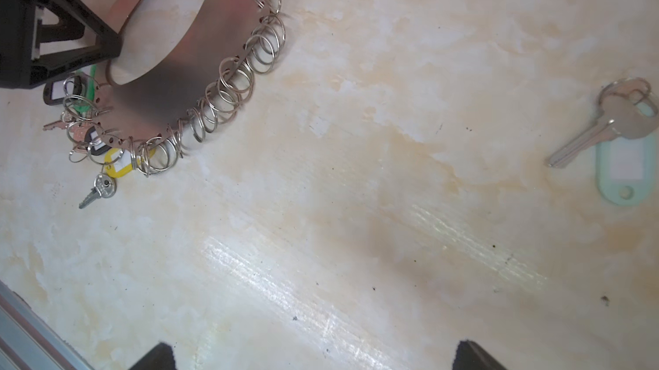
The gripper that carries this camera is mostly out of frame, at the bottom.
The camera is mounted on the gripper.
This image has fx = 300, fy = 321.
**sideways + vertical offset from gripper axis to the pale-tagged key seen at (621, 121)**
right 15.5cm and up 5.0cm

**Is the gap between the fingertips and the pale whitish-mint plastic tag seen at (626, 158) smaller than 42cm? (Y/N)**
Y

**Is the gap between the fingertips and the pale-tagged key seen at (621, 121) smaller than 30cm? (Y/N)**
Y

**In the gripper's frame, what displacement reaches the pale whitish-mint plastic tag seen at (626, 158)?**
right 15.9cm, up 3.5cm and forward 7.6cm

